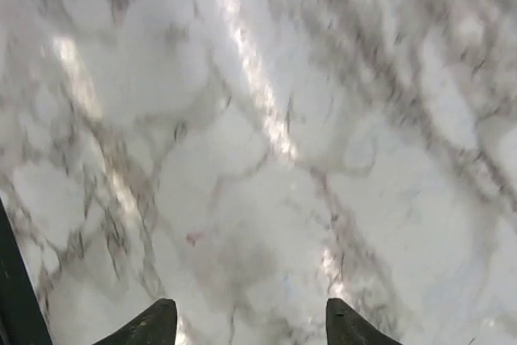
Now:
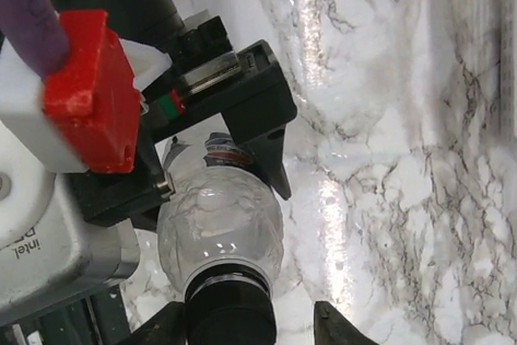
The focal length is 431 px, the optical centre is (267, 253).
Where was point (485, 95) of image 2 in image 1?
out of view
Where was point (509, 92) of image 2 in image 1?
out of view
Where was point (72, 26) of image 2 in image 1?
moved
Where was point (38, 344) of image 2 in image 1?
out of view
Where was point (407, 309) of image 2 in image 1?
[387, 110]
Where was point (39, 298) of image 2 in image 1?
moved
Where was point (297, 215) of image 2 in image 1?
[204, 9]
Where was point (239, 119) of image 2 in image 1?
moved
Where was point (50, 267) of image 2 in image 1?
out of view
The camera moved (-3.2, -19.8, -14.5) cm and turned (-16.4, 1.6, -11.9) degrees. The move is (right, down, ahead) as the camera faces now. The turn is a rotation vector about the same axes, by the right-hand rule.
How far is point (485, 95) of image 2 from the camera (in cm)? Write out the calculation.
In image 1: out of view, so can't triangulate
Depth by eye: about 33.0 cm
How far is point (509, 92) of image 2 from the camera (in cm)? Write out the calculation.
In image 1: out of view, so can't triangulate
Depth by eye: about 29.4 cm
